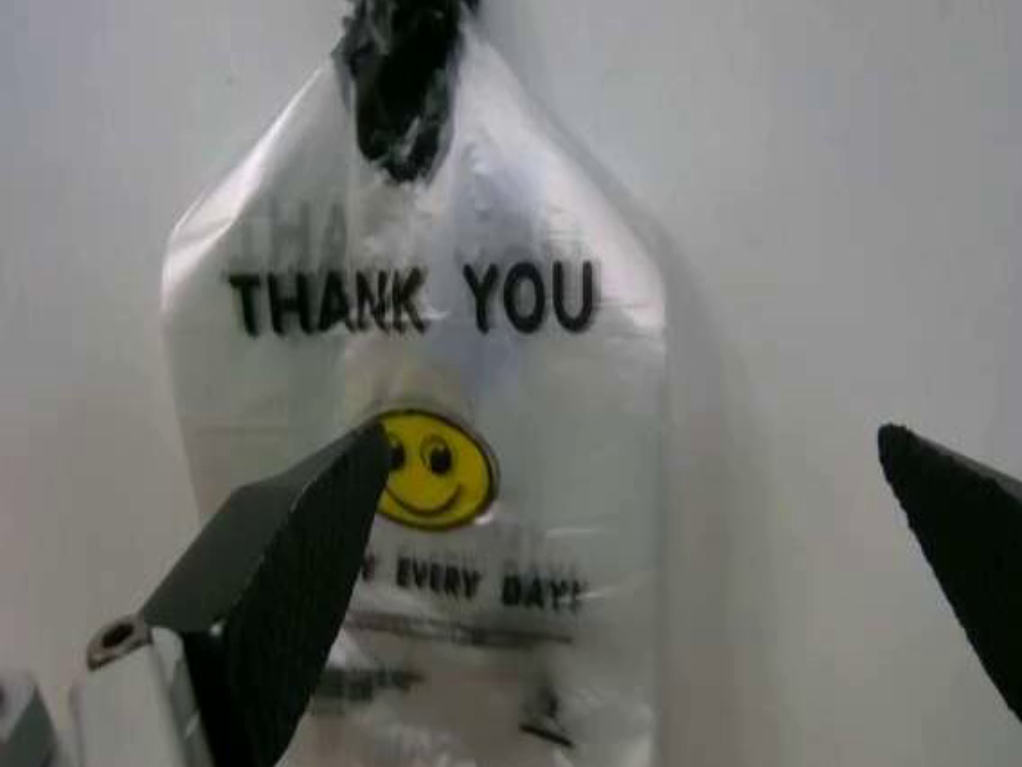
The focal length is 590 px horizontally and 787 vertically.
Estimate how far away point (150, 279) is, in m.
0.414
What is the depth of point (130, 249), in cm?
41.2
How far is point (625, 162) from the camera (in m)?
0.369
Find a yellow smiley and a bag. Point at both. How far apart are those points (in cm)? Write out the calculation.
Yellow smiley: at (441, 479), depth ≈ 37.6 cm
Bag: at (405, 260), depth ≈ 36.3 cm
Gap in the image plane ≈ 10.5 cm
Depth gap = 37.6 - 36.3 = 1.3 cm
Total distance = √(gap in the image plane² + depth gap²) = √(10.5² + 1.3²) = 10.6 cm
